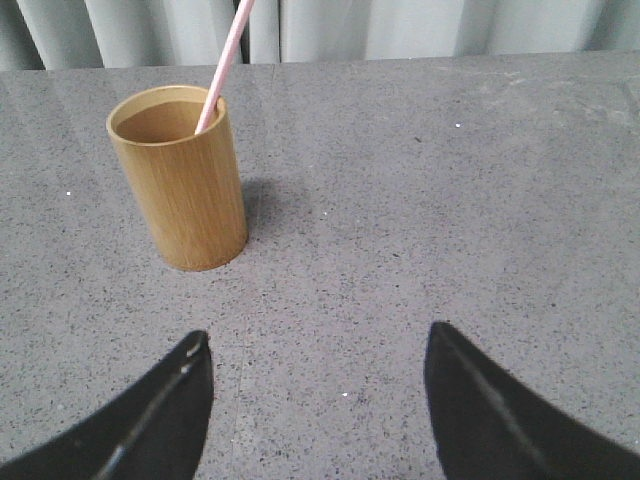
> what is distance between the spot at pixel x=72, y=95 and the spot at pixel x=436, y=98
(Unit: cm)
45 cm.
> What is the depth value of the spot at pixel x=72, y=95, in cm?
63 cm.
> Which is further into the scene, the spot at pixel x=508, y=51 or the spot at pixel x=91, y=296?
The spot at pixel x=508, y=51.
